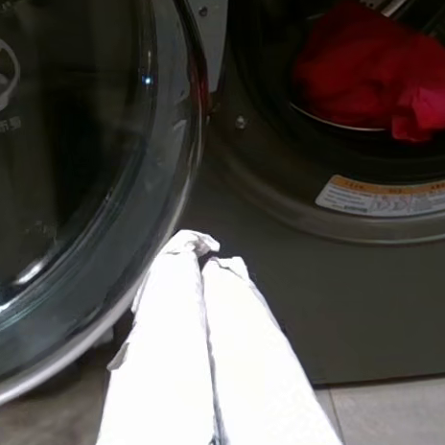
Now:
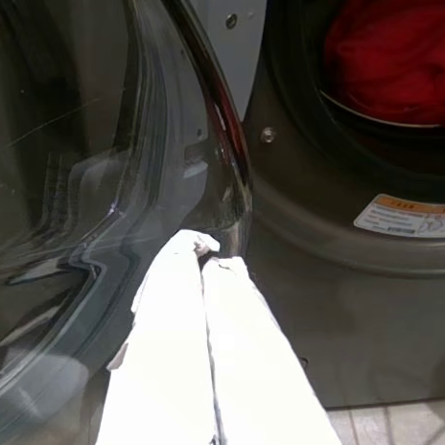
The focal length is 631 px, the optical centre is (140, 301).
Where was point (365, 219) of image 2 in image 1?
[325, 197]
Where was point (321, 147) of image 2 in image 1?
[284, 132]
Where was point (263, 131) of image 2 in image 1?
[237, 119]
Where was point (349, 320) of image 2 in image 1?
[319, 290]
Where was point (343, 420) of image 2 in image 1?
[324, 398]
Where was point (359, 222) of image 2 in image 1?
[320, 200]
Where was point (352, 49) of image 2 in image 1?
[312, 71]
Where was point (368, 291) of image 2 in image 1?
[332, 260]
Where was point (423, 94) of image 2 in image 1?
[370, 105]
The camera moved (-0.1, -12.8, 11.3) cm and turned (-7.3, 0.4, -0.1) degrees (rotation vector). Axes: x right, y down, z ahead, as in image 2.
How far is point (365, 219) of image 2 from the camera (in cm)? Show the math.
Match in image 1: (325, 197)
Lens distortion: small
Corrected for the turn = (325, 197) rotated by (7.3, -0.4, 0.1) degrees = (326, 113)
Parallax in y = 113 − 219 = -106 px
Pixels from centre = 113 − 301 = -188 px
Depth = (focal length × move down − pixels from centre × move ahead) ÷ parallax = (631 × (-12.8) − (-188) × 11.3) ÷ (-106) = (-8076.8 − (-2124.4)) ÷ (-106) = -5952.4 ÷ (-106) = 56.2 cm
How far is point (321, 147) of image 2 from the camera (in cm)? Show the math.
Match in image 1: (284, 132)
Lens distortion: small
Corrected for the turn = (284, 132) rotated by (7.3, -0.4, 0.1) degrees = (286, 43)
Parallax in y = 43 − 147 = -104 px
Pixels from centre = 43 − 301 = -258 px
Depth = (focal length × move down − pixels from centre × move ahead) ÷ parallax = (631 × (-12.8) − (-258) × 11.3) ÷ (-104) = (-8076.8 − (-2915.4)) ÷ (-104) = -5161.4 ÷ (-104) = 49.6 cm
